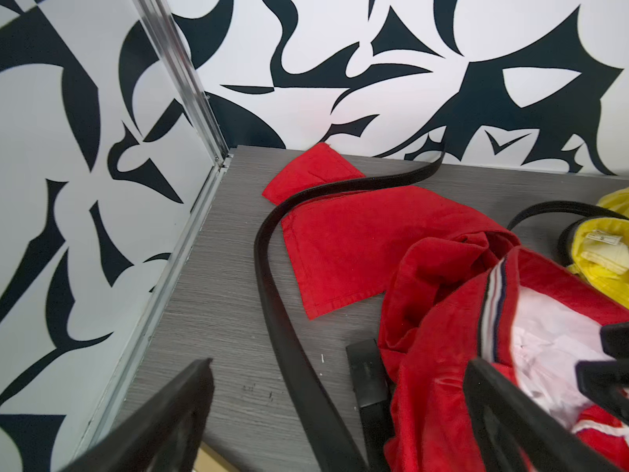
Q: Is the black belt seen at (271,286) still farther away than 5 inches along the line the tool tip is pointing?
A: yep
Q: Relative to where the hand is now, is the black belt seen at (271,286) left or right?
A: left
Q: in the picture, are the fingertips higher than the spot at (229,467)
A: yep
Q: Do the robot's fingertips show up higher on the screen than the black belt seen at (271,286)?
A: nope
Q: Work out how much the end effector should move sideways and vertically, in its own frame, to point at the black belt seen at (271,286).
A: 3.4 inches to the left and 5.8 inches down
